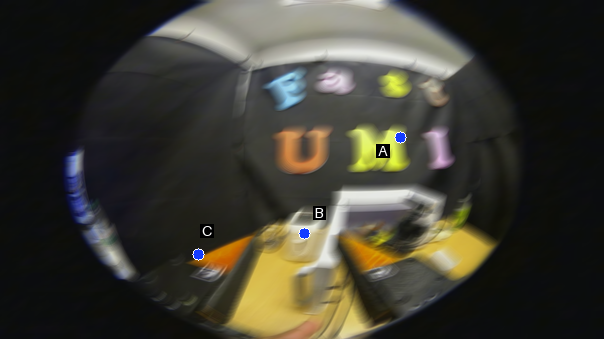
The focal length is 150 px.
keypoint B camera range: 44.4 cm.
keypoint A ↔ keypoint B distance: 83.3 cm.
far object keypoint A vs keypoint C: Keypoint A.
